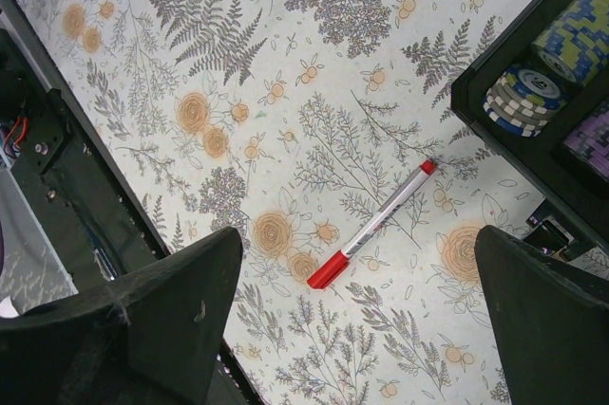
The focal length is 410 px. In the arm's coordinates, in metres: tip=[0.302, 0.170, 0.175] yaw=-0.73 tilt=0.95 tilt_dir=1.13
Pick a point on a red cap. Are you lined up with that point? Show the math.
Red cap: pixel (321, 279)
Going straight down, the gripper lands at: (447, 212)
Offset right in the picture ≈ -0.101 m
Offset up in the picture ≈ -0.055 m
Picture right, in the arm's axes = (cos(yaw), sin(yaw)) = (cos(-0.73), sin(-0.73)) = (0.745, -0.667)
Picture up, in the arm's axes = (-sin(yaw), cos(yaw)) = (0.667, 0.745)
Move = offset right × picture right + offset up × picture up = -0.101 × (0.745, -0.667) + (-0.055) × (0.667, 0.745) = (-0.112, 0.026) m
New position = tip + move = (0.302, 0.170) + (-0.112, 0.026) = (0.190, 0.196) m
Distance to move = √((-0.112)² + 0.026²) = 0.115 m
Lined up (within 0.02 m)? 0.115 ≥ 0.02, so no
